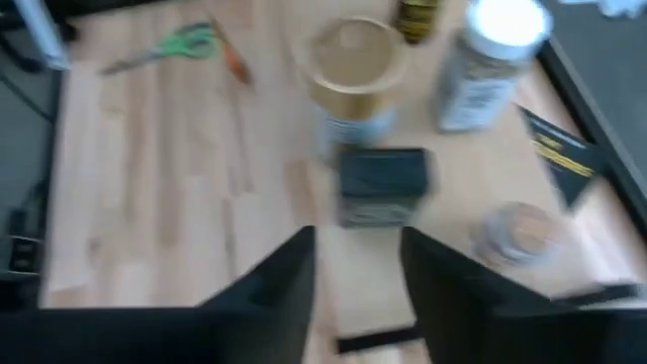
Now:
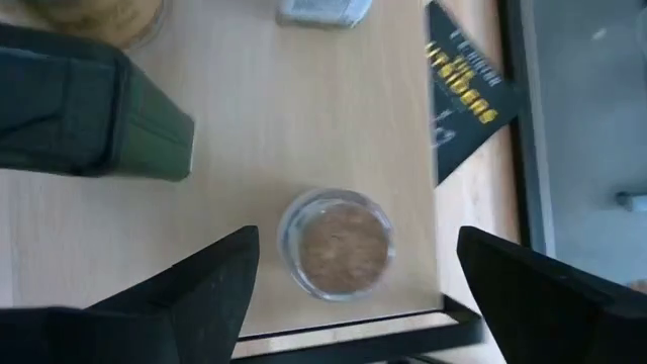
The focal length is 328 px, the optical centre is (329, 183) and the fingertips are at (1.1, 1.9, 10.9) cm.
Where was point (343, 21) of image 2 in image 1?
[471, 128]
